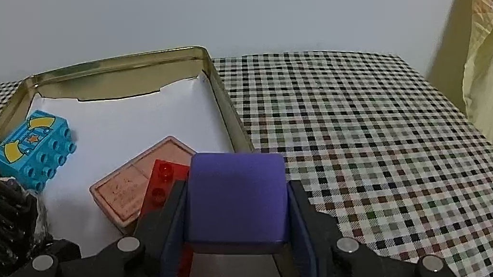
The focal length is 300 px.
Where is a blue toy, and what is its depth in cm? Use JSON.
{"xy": [39, 146], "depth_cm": 18.5}
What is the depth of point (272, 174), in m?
0.11
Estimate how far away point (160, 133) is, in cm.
24.7
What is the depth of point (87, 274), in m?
0.07
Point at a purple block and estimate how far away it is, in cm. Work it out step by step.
Location: (235, 193)
Opposite edges: (187, 203), (286, 203)
Size in pixels = 286 - 187 = 99 px
Physical size ~ 3.7 cm
Depth = focal length * physical size / size in pixels = 300 * 3.7 / 99 = 11.2 cm
